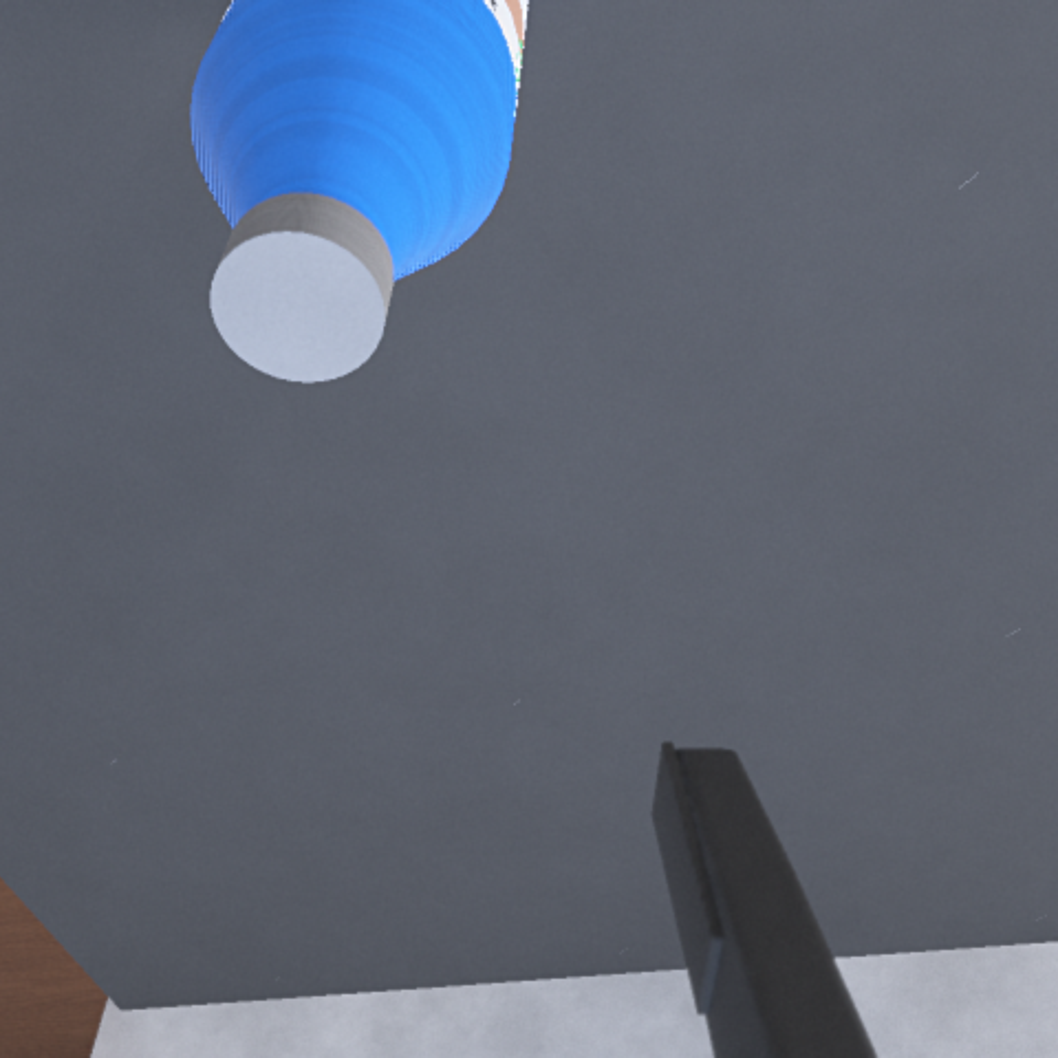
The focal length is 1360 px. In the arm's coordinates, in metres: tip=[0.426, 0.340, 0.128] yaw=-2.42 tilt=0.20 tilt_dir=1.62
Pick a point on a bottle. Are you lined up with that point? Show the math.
Bottle: at (347, 162)
Spot straight below the gripper: (393, 168)
Error right in the picture ≈ -0.007 m
Error up in the picture ≈ 0.002 m
Picture right, in the arm's axes = (cos(yaw), sin(yaw)) = (cos(-2.42), sin(-2.42)) = (-0.751, -0.661)
Picture up, in the arm's axes = (-sin(yaw), cos(yaw)) = (0.661, -0.751)
Move = error right × picture right + error up × picture up = -0.007 × (-0.751, -0.661) + 0.002 × (0.661, -0.751) = (0.007, 0.003) m
New position = tip + move = (0.426, 0.340) + (0.007, 0.003) = (0.433, 0.343) m
Length of the move = √(0.007² + 0.003²) = 0.008 m
Lined up (within 0.02 m)? 0.008 < 0.02, so yes
